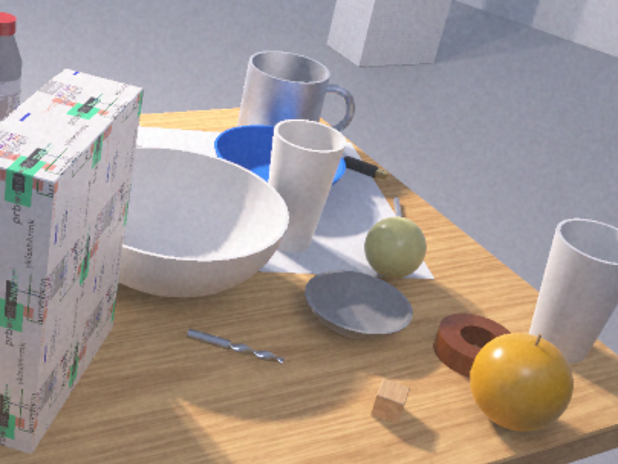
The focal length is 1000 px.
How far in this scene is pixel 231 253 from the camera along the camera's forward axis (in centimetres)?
89.9

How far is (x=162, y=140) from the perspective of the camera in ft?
3.602

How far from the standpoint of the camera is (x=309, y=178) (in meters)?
0.900

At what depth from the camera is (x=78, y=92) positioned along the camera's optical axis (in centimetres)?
65.9

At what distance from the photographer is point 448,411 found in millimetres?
787

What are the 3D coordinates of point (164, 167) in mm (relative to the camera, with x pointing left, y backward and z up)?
(135, -930, 60)

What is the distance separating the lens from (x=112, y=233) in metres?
0.706

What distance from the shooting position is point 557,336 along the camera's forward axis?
869 millimetres

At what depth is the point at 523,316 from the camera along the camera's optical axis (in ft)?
3.065

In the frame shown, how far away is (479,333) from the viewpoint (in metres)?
0.869

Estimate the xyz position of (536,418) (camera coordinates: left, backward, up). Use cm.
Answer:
(-16.6, -75.1, -13.7)

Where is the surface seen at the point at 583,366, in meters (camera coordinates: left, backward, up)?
(-0.234, -0.882, -0.116)
